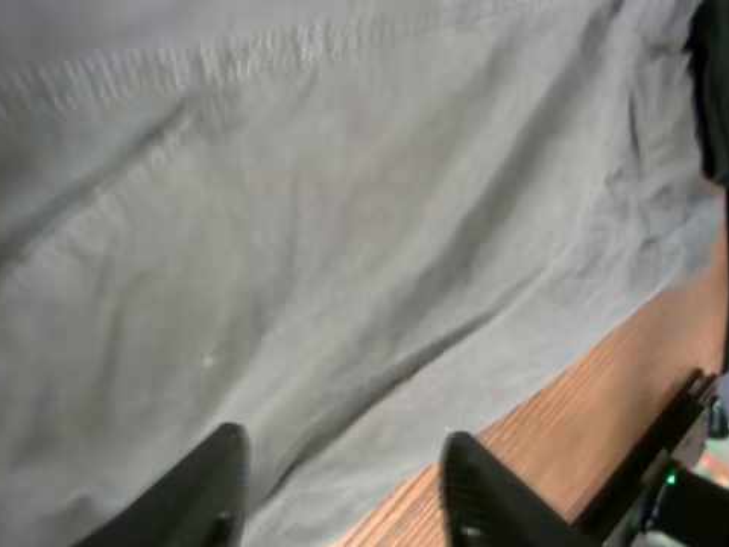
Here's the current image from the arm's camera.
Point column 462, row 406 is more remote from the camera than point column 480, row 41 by 57 mm.
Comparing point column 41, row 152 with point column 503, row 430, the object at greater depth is point column 503, row 430.
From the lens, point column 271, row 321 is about 199 mm away.
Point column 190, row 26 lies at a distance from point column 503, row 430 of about 290 mm.
